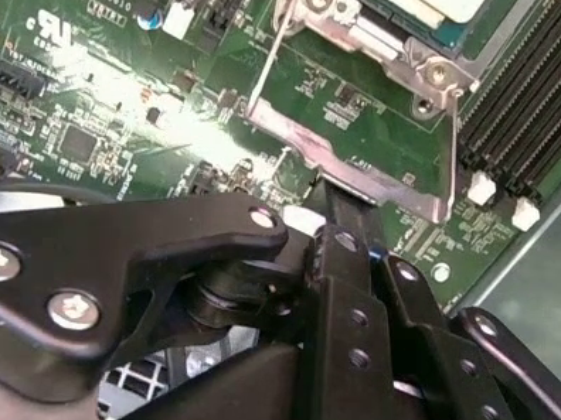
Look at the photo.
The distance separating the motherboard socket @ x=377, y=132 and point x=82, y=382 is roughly 15.8 cm.
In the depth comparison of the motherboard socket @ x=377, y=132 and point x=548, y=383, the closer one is point x=548, y=383.
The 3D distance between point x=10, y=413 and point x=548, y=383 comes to 9.4 cm.
